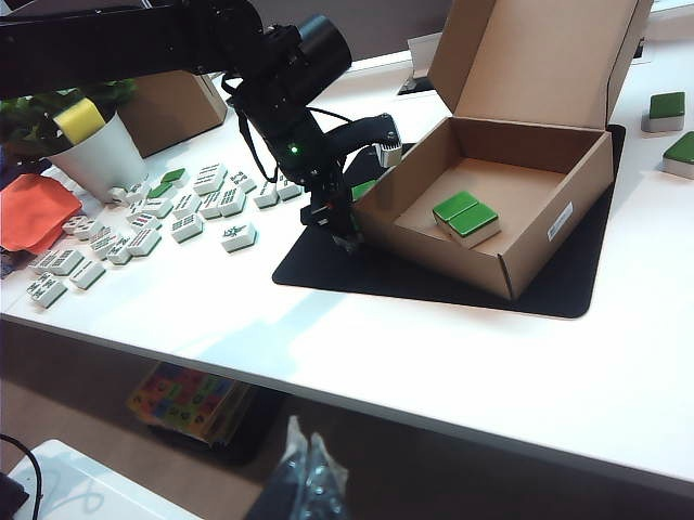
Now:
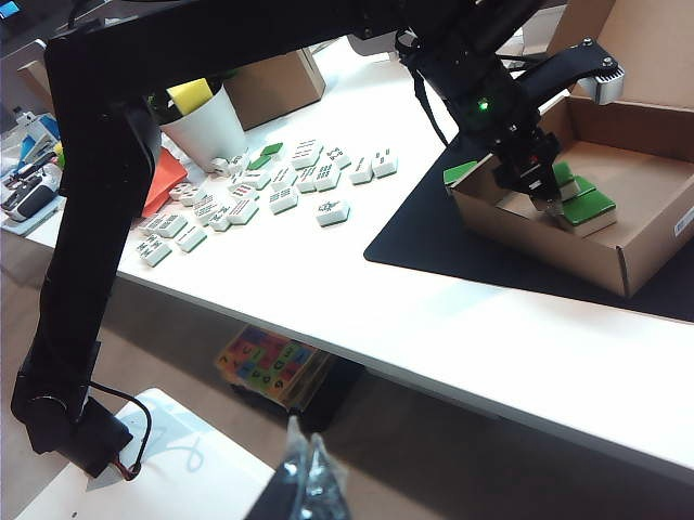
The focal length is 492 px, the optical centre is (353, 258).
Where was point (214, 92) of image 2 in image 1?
[106, 119]
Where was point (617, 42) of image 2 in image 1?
[488, 68]
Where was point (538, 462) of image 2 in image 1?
[461, 463]
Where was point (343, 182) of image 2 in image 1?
[248, 206]
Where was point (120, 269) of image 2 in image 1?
[11, 312]
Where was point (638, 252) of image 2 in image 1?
[516, 259]
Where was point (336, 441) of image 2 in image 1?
[264, 471]
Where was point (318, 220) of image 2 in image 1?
[223, 246]
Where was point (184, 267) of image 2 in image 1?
[82, 305]
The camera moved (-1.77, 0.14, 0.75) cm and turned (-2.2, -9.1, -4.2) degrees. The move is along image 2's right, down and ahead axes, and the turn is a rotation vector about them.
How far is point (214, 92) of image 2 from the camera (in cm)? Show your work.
Same point in image 1: (106, 119)
Lens distortion: small
Without the rotation = (106, 119) rotated by (2.2, 9.1, 4.2) degrees = (206, 93)
Shift in x = 206 - 214 = -8 px, too small to triangulate
Depth ≈ 101.2 cm
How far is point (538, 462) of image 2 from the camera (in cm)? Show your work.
Same point in image 1: (461, 463)
Lens distortion: small
Without the rotation = (461, 463) rotated by (2.2, 9.1, 4.2) degrees = (529, 461)
Shift in x = 529 - 538 = -9 px, too small to triangulate
Depth ≈ 114.1 cm
